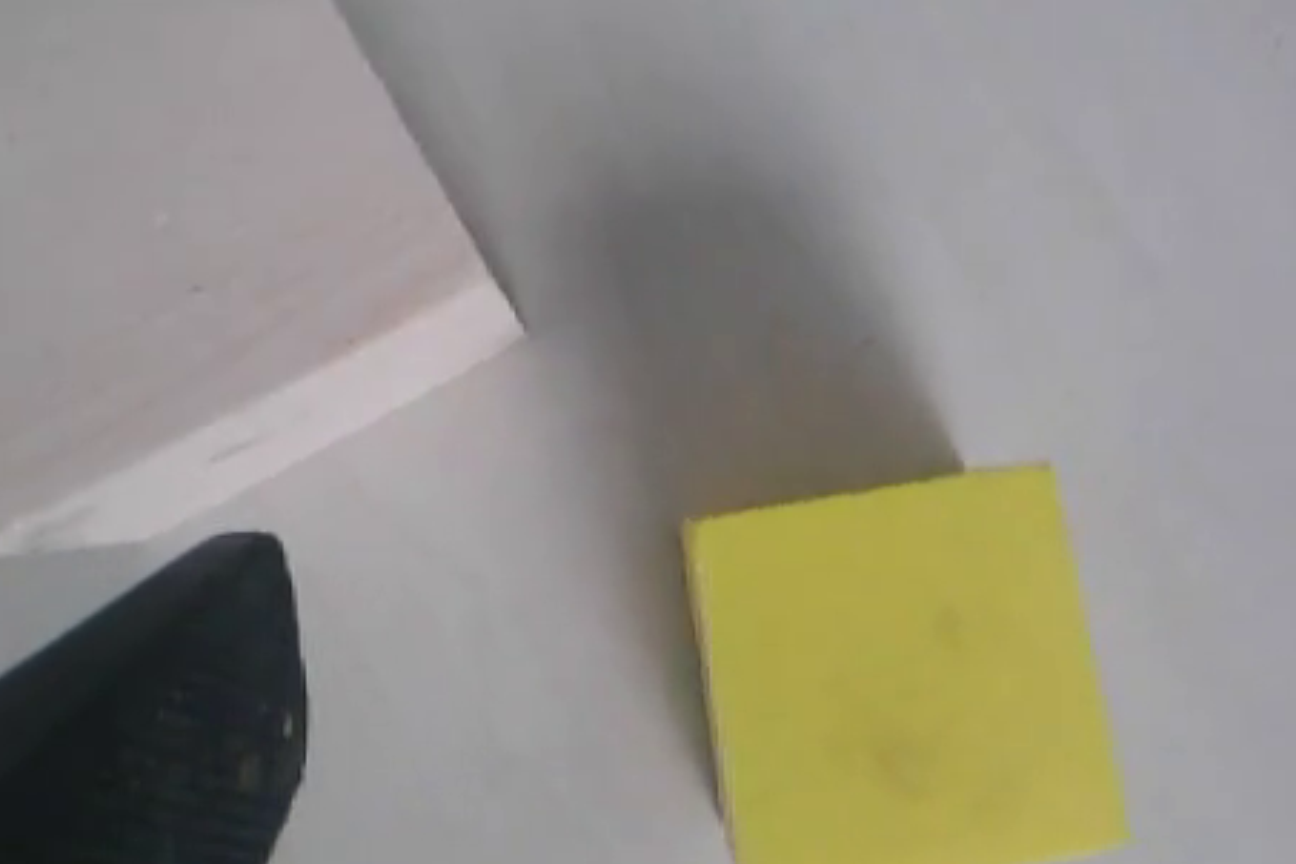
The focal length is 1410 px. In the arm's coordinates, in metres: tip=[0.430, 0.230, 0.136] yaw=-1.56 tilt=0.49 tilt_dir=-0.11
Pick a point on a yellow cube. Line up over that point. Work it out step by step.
Yellow cube: pixel (908, 719)
Going straight down, the gripper lands at: (751, 527)
Error right in the image ≈ 0.025 m
Error up in the image ≈ -0.028 m
Image right, in the arm's axes = (cos(yaw), sin(yaw)) = (cos(-1.56), sin(-1.56)) = (0.011, -1.000)
Image up, in the arm's axes = (-sin(yaw), cos(yaw)) = (1.000, 0.011)
Move = error right × image right + error up × image up = 0.025 × (0.011, -1.000) + (-0.028) × (1.000, 0.011) = (-0.028, -0.025) m
New position = tip + move = (0.430, 0.230) + (-0.028, -0.025) = (0.402, 0.205) m
Length of the move = √((-0.028)² + (-0.025)²) = 0.038 m
Lined up already (within 0.02 m)? 0.038 ≥ 0.02, so no
